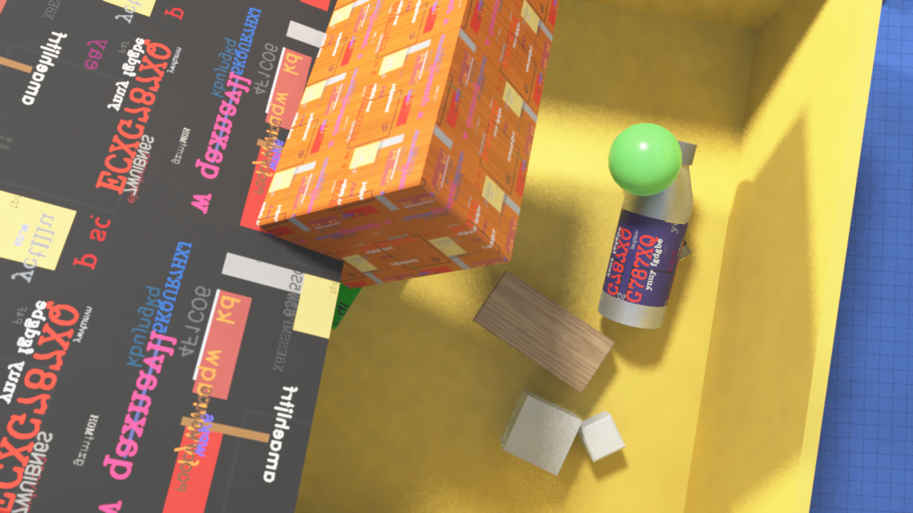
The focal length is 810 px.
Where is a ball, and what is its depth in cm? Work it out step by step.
Location: (645, 159)
Edges: (608, 159), (681, 159)
Size in pixels = 681 - 608 = 73 px
True size ~ 4.2 cm
Distance = focal length * true size / size in pixels = 810 * 4.2 / 73 = 46.6 cm
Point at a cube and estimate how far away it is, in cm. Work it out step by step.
Location: (600, 436)
Edges: (591, 417), (609, 455)
Size in pixels = sqrt((609 - 591)**2 + (455 - 417)**2) = 42 px
True size ~ 2.7 cm
Distance = focal length * true size / size in pixels = 810 * 2.7 / 42 = 52.1 cm
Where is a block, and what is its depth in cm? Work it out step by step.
Location: (543, 331)
Edges: (488, 295), (598, 368)
Size in pixels = sqrt((598 - 488)**2 + (368 - 295)**2) = 132 px
True size ~ 8.6 cm
Distance = focal length * true size / size in pixels = 810 * 8.6 / 132 = 52.8 cm
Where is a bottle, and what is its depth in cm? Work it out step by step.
Location: (648, 251)
Edges: (618, 223), (683, 240)
Size in pixels = sqrt((683 - 618)**2 + (240 - 223)**2) = 67 px
True size ~ 4.2 cm
Distance = focal length * true size / size in pixels = 810 * 4.2 / 67 = 50.8 cm
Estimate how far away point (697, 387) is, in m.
0.560
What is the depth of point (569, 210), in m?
0.567
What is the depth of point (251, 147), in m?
0.382
